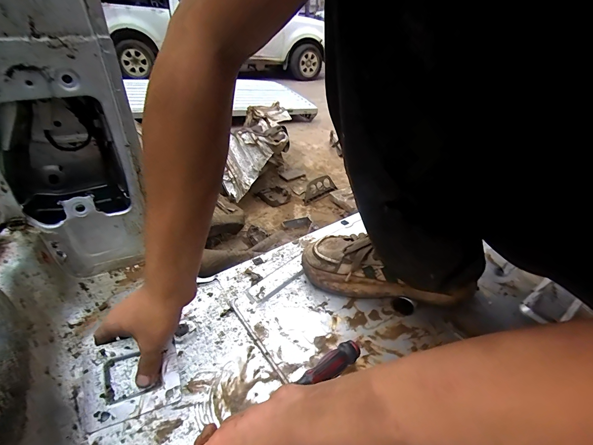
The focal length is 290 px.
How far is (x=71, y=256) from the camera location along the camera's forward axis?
440 millimetres

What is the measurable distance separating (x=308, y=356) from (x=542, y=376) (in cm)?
26.4

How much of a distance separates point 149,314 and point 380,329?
1.001 feet

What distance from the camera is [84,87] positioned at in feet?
1.150

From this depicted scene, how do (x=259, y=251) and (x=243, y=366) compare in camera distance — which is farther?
(x=259, y=251)

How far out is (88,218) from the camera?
16.95 inches

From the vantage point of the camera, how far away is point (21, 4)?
26.9cm

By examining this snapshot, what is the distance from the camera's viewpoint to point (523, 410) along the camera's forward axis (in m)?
0.162

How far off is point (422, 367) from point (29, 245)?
0.447m

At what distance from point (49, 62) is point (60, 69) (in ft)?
0.041

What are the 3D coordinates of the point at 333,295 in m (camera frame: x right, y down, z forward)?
(0.059, 0.117, 0.465)

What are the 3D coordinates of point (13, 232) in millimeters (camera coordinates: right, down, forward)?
(-357, 13, 366)

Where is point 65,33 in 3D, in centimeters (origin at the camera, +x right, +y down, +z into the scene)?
(-24.7, -20.3, 31.2)

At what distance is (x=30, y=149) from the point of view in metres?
0.416

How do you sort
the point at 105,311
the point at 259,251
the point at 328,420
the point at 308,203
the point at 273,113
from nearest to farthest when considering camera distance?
1. the point at 328,420
2. the point at 105,311
3. the point at 259,251
4. the point at 308,203
5. the point at 273,113

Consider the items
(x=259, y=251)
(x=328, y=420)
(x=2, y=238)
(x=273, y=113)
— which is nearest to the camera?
(x=328, y=420)

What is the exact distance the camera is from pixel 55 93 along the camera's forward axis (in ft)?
1.127

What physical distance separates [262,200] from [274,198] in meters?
0.089

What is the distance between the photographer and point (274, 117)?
271.8 cm

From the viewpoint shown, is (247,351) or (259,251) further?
(259,251)

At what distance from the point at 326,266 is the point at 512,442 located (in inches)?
12.09

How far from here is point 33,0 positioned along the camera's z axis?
0.926 ft

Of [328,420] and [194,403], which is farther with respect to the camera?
[194,403]
